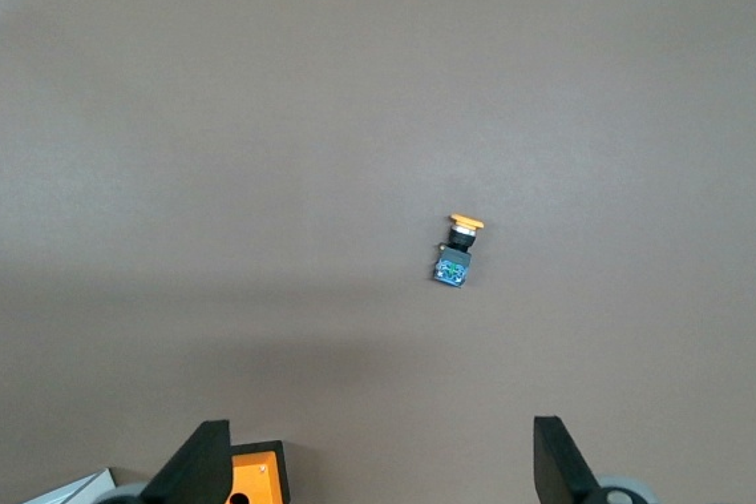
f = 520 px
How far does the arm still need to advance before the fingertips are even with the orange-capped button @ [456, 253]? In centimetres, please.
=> Roughly 41.3 cm ahead of the tips.
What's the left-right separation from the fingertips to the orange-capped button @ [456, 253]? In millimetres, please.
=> Just about 59 mm to the right.
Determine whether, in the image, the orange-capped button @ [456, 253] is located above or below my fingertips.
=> The orange-capped button @ [456, 253] appears above the fingertips in the image.
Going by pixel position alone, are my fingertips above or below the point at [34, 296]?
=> The fingertips appear below the point at [34, 296] in the picture.
